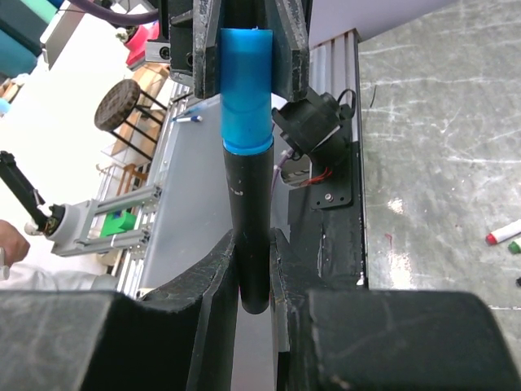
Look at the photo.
Input: Work out whether the marker near (500, 235) or the small blue pen cap near (245, 48) is the more distant one.
[1] the small blue pen cap
[2] the marker
Output: 2
Input: What does the small blue pen cap near (245, 48) measure across?
[1] 0.5 inches
[2] 1.0 inches
Output: 1
Input: From end to end, how long is the small blue pen cap near (245, 48)?
[1] 1.2 inches
[2] 2.0 inches
Output: 1
